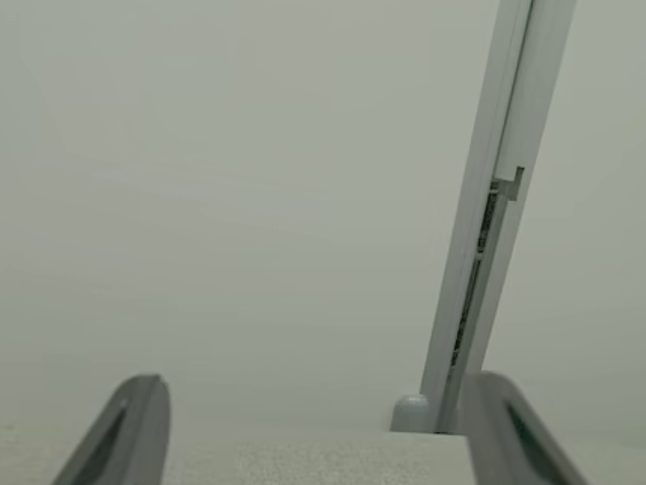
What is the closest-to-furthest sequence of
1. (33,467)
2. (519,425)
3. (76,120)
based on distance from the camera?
1. (519,425)
2. (33,467)
3. (76,120)

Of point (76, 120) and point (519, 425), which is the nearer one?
point (519, 425)

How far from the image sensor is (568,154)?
2.523 ft

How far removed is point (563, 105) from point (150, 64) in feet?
1.324

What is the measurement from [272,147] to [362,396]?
291 millimetres

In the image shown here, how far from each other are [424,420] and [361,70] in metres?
0.381

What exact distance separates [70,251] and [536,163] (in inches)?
18.88

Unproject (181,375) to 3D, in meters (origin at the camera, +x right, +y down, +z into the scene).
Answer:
(-0.150, 0.144, 0.784)

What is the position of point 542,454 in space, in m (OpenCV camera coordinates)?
(0.026, 0.025, 0.085)

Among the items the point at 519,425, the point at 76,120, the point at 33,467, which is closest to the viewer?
the point at 519,425

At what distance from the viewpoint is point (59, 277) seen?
0.748 metres

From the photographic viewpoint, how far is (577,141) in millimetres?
766

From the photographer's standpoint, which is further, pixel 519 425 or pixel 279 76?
pixel 279 76

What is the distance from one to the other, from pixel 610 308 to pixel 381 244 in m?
0.274

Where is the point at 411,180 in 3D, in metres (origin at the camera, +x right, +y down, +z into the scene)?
(0.091, -0.061, 0.761)

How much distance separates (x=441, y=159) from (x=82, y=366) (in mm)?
431

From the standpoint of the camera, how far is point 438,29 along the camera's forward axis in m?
0.728

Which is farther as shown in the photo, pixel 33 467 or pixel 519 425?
pixel 33 467

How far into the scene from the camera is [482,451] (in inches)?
3.61

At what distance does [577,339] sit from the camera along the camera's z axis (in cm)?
82.2

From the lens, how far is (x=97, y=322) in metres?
0.763

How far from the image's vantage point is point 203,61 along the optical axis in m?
0.713

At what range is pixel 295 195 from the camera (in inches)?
29.60
